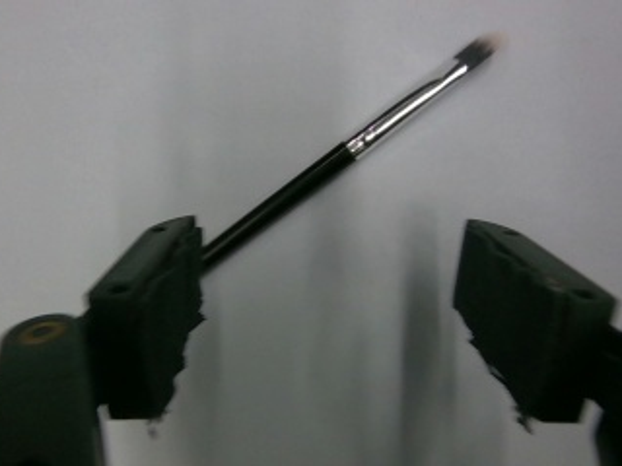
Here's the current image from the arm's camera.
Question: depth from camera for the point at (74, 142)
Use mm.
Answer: 163 millimetres

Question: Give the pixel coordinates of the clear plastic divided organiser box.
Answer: This image doesn't seem to have a clear plastic divided organiser box in it.

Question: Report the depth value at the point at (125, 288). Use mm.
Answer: 70 millimetres

